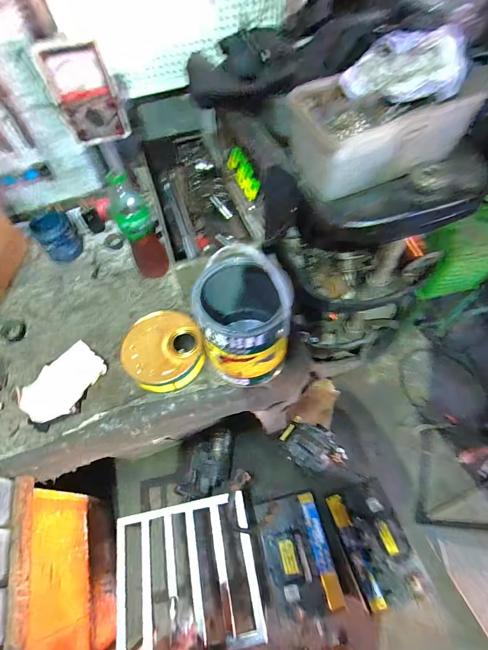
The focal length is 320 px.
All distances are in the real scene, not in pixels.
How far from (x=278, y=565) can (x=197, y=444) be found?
40.4 cm

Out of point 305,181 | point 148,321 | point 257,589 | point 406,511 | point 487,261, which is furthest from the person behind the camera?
point 406,511

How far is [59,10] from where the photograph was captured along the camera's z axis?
0.652m

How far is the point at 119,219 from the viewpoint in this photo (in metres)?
0.660

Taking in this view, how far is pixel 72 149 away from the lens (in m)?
0.835

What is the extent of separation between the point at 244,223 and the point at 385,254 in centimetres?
31.5

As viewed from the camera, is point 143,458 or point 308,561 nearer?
point 308,561

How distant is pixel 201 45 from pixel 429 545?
1504 millimetres

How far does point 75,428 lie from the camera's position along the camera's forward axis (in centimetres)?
62.4

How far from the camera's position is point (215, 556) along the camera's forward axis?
0.798 m

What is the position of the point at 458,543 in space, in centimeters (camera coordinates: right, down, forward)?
(62.9, 64.1, 92.5)

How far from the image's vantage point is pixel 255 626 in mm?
724

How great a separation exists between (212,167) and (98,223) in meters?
0.376

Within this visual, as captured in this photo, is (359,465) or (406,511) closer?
(406,511)

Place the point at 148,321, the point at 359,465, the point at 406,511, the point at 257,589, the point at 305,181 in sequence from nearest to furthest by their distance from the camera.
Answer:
the point at 305,181, the point at 148,321, the point at 257,589, the point at 406,511, the point at 359,465

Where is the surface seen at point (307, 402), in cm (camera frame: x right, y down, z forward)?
(23.0, 28.1, 114.2)

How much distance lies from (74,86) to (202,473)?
1.047m

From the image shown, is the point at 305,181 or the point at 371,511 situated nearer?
the point at 305,181

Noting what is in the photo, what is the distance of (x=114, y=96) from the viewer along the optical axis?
0.668 m

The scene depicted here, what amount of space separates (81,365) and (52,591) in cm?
47.0

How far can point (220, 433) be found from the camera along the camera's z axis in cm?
107.0

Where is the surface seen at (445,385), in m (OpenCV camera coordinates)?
(0.835, 0.249, 1.309)

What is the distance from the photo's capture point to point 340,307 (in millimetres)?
687
